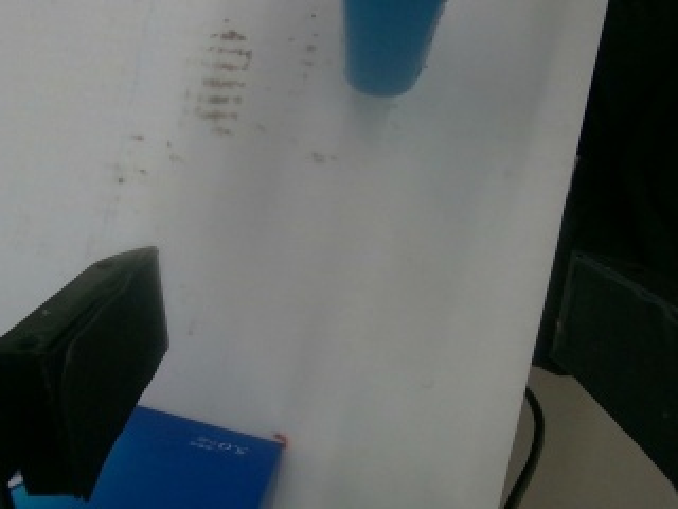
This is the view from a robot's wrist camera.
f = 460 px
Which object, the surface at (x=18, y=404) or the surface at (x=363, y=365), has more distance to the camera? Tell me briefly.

Probably the surface at (x=363, y=365).

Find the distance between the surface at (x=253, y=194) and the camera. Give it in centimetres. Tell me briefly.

30.6 cm from the camera.

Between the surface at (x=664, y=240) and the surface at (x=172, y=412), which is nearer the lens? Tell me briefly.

Pretty sure it's the surface at (x=172, y=412).

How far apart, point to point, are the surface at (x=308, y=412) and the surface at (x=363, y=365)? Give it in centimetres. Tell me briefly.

4.7 cm

